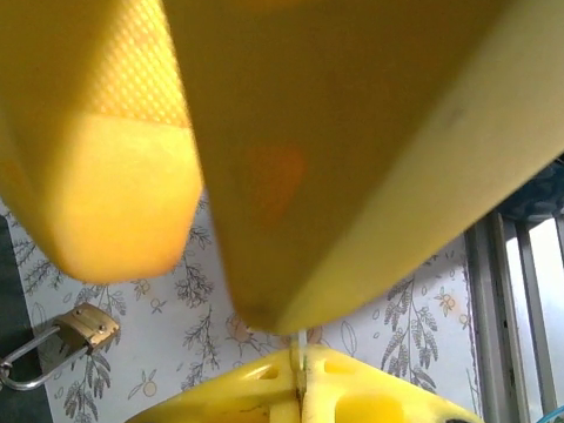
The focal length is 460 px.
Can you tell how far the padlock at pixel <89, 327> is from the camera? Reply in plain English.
In camera coordinates, the padlock at pixel <89, 327> has a depth of 27.6 centimetres.
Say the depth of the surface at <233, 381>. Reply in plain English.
Looking through the camera, the surface at <233, 381> is about 7.7 centimetres away.
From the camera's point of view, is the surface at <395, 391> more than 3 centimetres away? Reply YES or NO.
YES.
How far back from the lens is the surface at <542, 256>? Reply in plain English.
The distance between the camera and the surface at <542, 256> comes out to 31.2 centimetres.
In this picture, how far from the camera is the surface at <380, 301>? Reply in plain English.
The range from the camera to the surface at <380, 301> is 30.1 centimetres.
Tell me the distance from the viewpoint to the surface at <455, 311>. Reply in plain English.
The depth of the surface at <455, 311> is 29.9 centimetres.
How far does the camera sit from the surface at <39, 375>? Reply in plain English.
The estimated depth of the surface at <39, 375> from the camera is 28.2 centimetres.
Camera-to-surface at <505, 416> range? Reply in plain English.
Looking through the camera, the surface at <505, 416> is about 27.5 centimetres away.
